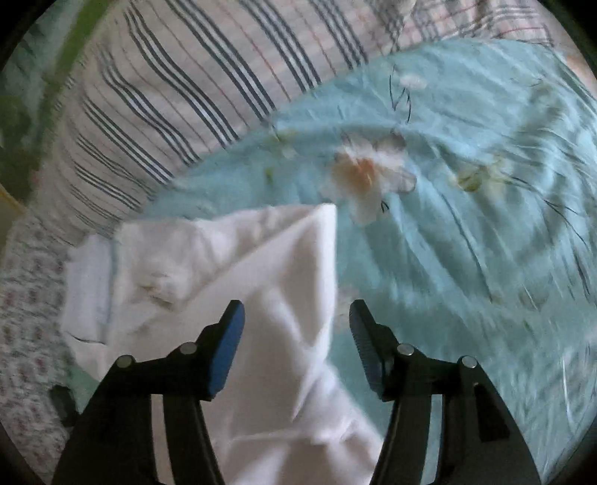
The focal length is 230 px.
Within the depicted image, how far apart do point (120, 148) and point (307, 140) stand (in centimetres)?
35.0

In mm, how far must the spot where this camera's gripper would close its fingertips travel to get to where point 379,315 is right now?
68

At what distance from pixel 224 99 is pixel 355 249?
0.299 metres

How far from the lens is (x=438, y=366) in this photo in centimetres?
6.9

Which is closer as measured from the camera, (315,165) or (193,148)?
(315,165)

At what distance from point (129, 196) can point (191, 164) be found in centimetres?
21.0

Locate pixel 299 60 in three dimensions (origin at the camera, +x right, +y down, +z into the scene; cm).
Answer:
(0.5, -27.1, 25.4)

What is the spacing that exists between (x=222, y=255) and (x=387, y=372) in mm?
227

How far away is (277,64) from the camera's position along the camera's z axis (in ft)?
0.848

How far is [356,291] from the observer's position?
17.8 cm

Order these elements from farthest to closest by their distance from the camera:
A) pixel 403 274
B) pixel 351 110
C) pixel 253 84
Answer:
pixel 253 84 → pixel 351 110 → pixel 403 274

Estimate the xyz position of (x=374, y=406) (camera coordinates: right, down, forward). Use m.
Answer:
(0.054, 0.110, 0.122)

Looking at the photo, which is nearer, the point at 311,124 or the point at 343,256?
the point at 343,256

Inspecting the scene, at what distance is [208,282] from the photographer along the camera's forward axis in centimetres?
25.8

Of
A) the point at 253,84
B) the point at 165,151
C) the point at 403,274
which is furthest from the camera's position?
the point at 165,151

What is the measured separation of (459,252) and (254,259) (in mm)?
181

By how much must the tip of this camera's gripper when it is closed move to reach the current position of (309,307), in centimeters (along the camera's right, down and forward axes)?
(1.0, 1.0, 4.0)

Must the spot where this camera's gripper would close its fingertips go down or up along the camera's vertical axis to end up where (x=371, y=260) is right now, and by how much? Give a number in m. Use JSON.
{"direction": "up", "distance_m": 0.025}

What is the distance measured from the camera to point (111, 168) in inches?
13.64

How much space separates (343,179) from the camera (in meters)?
0.225

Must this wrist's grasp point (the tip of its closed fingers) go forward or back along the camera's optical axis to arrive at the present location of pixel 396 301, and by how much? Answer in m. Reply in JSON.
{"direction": "forward", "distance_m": 0.023}

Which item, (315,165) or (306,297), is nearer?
(306,297)

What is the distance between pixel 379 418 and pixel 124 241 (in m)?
0.530

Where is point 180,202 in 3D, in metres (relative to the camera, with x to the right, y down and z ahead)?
(-0.211, -0.080, 0.378)

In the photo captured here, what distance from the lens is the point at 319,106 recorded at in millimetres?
266

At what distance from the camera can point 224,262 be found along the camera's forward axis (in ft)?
0.839

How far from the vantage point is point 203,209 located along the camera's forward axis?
34.4cm
